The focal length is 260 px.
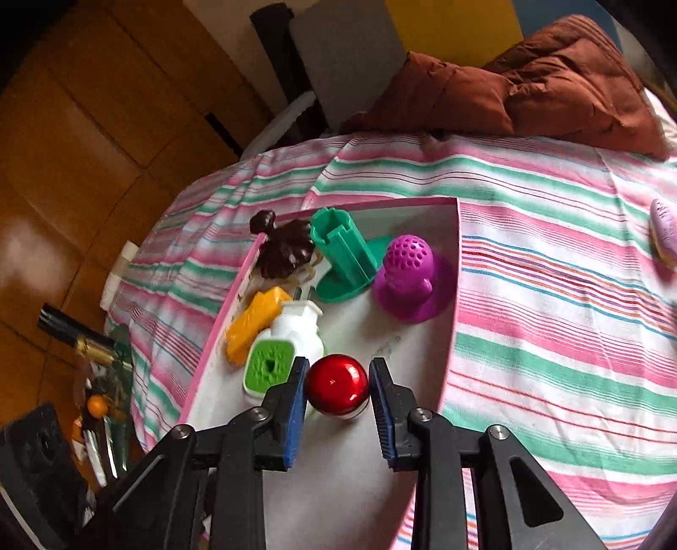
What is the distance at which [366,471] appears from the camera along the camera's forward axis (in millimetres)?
132

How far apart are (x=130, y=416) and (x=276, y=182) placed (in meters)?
0.46

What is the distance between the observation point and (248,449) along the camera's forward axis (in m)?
0.06

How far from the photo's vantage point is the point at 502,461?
52 millimetres

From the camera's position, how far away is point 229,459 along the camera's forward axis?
2.26 inches

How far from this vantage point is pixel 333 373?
0.341 feet

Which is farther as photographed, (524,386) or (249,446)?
(524,386)

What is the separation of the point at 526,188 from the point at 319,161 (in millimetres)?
280

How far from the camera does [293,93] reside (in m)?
0.84

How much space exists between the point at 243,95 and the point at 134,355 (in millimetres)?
1335

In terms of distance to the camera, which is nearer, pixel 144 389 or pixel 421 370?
pixel 421 370

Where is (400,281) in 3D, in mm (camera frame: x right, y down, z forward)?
(39, -9, 154)

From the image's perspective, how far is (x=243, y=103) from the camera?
3.332 feet

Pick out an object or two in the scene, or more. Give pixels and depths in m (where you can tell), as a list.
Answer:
- pink-rimmed tray (455, 262)
- striped bedspread (550, 296): 0.134 m

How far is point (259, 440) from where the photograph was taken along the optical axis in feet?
0.23

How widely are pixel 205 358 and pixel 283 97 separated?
1.42m

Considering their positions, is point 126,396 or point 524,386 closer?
point 524,386

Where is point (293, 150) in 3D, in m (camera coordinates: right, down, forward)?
(-0.078, -0.267, 0.421)
